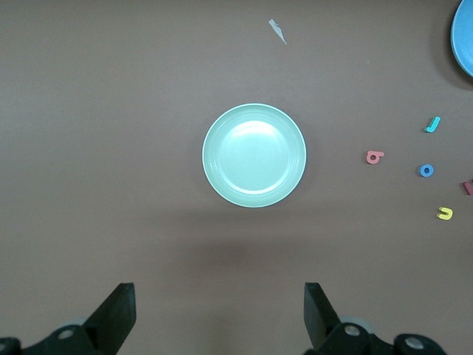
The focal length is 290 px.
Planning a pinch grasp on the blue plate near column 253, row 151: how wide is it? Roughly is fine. For the blue plate near column 253, row 151, the width is 20cm.
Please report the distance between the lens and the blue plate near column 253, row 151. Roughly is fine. The range from the camera to the blue plate near column 253, row 151 is 57cm.
